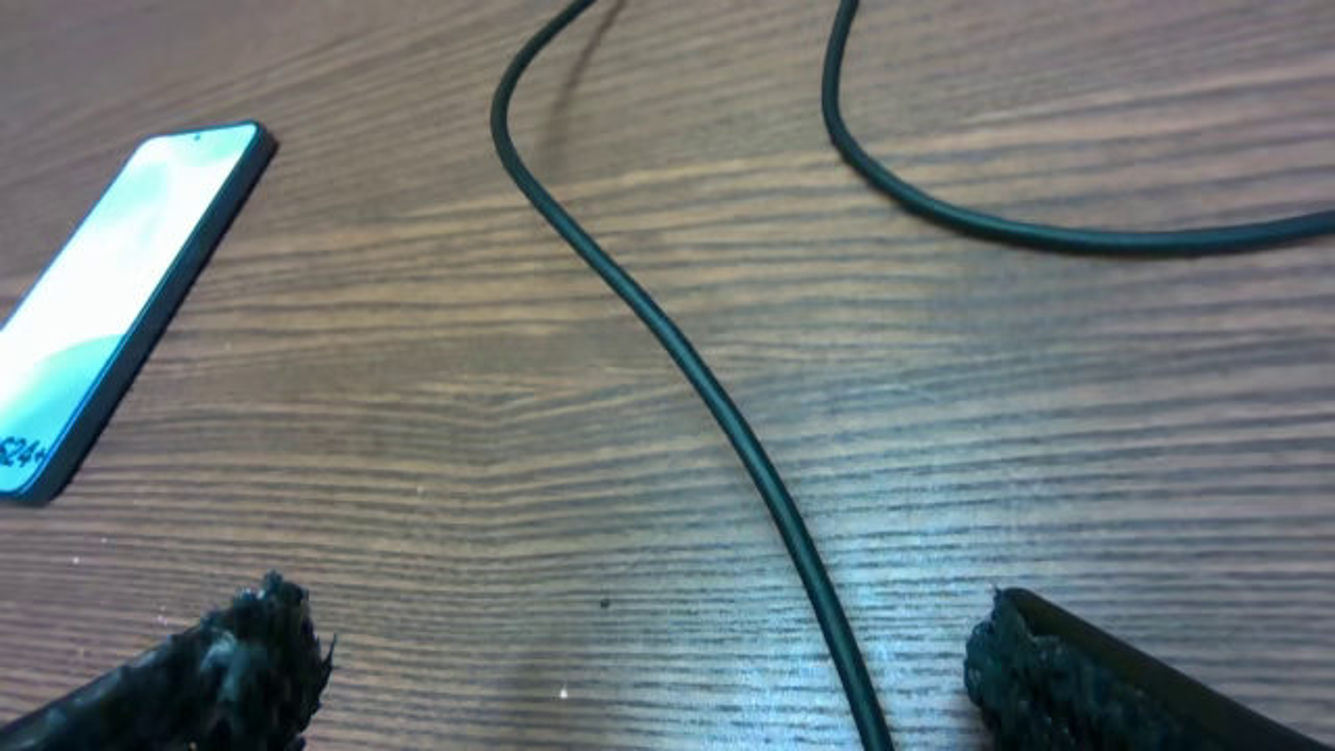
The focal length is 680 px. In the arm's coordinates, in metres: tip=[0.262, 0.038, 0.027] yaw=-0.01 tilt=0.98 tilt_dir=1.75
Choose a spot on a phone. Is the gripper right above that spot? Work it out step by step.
Phone: pixel (86, 324)
Spot straight below the gripper: (718, 658)
Error right in the picture ≈ -0.221 m
Error up in the picture ≈ 0.115 m
Picture right, in the arm's axes = (cos(yaw), sin(yaw)) = (cos(-0.01), sin(-0.01)) = (1.000, -0.010)
Picture up, in the arm's axes = (-sin(yaw), cos(yaw)) = (0.010, 1.000)
Move = error right * picture right + error up * picture up = -0.221 * (1.000, -0.010) + 0.115 * (0.010, 1.000) = (-0.220, 0.117) m
Goal = tip + move = (0.262, 0.038) + (-0.220, 0.117) = (0.042, 0.155) m
Length of the move = sqrt((-0.220)^2 + 0.117^2) = 0.249 m
Lined up (within 0.02 m)? 0.249 >= 0.02, so no
